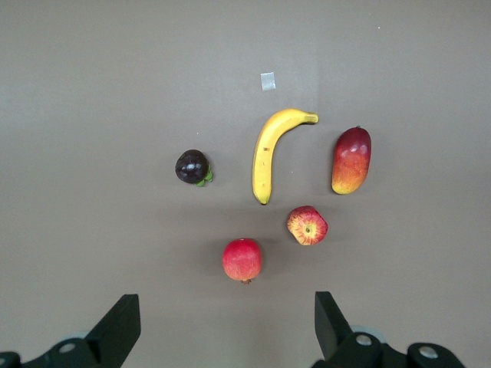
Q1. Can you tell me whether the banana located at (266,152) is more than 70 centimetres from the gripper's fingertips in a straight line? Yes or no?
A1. no

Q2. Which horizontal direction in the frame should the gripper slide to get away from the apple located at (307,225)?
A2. left

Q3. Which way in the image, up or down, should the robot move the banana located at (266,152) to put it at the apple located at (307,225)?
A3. down

